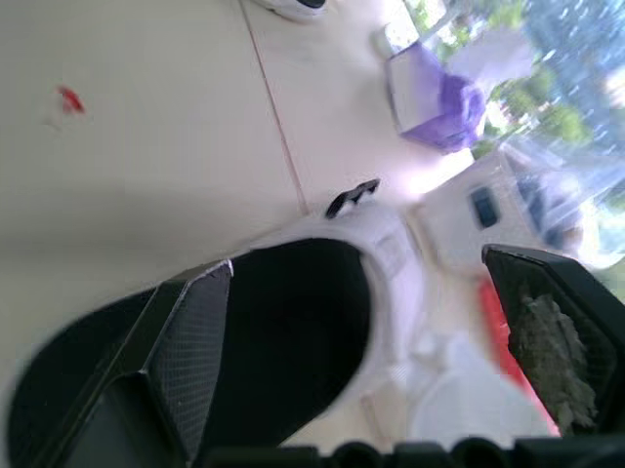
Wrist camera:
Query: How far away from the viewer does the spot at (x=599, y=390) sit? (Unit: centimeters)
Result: 6.0 cm, roughly.
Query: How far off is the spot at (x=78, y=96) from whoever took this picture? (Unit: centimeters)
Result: The depth is 18.7 cm.
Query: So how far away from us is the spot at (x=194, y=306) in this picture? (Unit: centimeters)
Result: The spot at (x=194, y=306) sits about 7.7 cm away.
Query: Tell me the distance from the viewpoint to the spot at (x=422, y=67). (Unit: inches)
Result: It's 17.6 in away.
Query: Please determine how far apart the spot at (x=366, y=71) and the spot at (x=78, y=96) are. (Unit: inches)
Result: 13.5 in
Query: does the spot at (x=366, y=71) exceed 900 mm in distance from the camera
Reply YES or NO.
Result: NO
